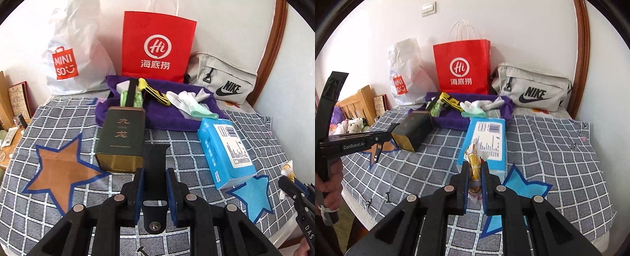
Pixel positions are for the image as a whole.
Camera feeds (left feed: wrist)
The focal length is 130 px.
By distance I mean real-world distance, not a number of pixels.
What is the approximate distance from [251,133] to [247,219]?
459 mm

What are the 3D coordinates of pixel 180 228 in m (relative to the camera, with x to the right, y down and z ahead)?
(0.039, 0.163, 0.171)

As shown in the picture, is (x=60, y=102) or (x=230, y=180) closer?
(x=230, y=180)

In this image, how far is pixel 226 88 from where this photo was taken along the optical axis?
0.471 metres

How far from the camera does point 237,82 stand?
0.463 metres

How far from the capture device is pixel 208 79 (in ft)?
1.521

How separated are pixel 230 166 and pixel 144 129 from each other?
17.3 cm

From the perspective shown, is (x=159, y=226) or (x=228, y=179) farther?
(x=228, y=179)

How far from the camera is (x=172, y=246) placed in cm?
14.8

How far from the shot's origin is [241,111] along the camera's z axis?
1.621ft

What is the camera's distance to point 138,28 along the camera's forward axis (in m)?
0.322

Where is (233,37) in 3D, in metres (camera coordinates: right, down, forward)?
(0.356, -0.432, 0.447)

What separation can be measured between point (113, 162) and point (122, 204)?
0.146 metres

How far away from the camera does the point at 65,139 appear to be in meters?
0.257

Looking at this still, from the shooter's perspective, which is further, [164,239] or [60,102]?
[60,102]

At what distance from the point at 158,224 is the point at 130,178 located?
0.138 meters

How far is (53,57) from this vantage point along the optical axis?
263mm
